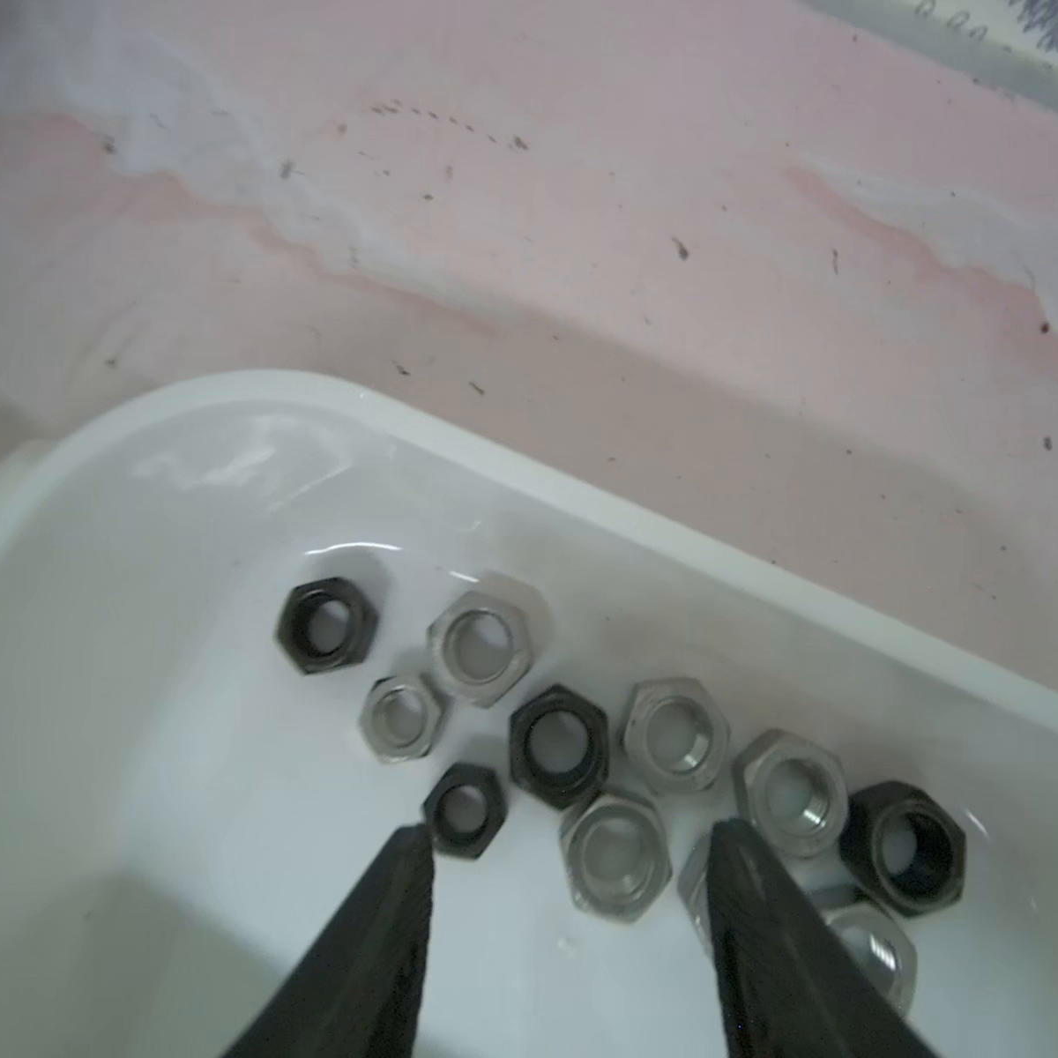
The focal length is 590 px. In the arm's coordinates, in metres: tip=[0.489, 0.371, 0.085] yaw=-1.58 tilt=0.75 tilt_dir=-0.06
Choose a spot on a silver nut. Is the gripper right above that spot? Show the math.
Silver nut: pixel (675, 740)
Where the gripper would land: (557, 812)
Error right in the picture ≈ 0.031 m
Error up in the picture ≈ 0.015 m
Picture right, in the arm's axes = (cos(yaw), sin(yaw)) = (cos(-1.58), sin(-1.58)) = (-0.009, -1.000)
Picture up, in the arm's axes = (-sin(yaw), cos(yaw)) = (1.000, -0.009)
Move = error right · picture right + error up · picture up = 0.031 · (-0.009, -1.000) + 0.015 · (1.000, -0.009) = (0.015, -0.031) m
Goal = tip + move = (0.489, 0.371) + (0.015, -0.031) = (0.504, 0.340) m
Distance to move = √(0.015² + (-0.031)²) = 0.034 m
Lined up (within 0.02 m)? 0.034 ≥ 0.02, so no
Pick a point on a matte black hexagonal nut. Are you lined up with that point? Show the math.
Matte black hexagonal nut: pixel (917, 890)
Where the gripper would land: (557, 812)
Error right in the picture ≈ 0.084 m
Error up in the picture ≈ -0.015 m
Picture right, in the arm's axes = (cos(yaw), sin(yaw)) = (cos(-1.58), sin(-1.58)) = (-0.009, -1.000)
Picture up, in the arm's axes = (-sin(yaw), cos(yaw)) = (1.000, -0.009)
Move = error right · picture right + error up · picture up = 0.084 · (-0.009, -1.000) + (-0.015) · (1.000, -0.009) = (-0.016, -0.084) m
Goal = tip + move = (0.489, 0.371) + (-0.016, -0.084) = (0.473, 0.287) m
Distance to move = √((-0.016)² + (-0.084)²) = 0.086 m
Lined up (within 0.02 m)? 0.086 ≥ 0.02, so no
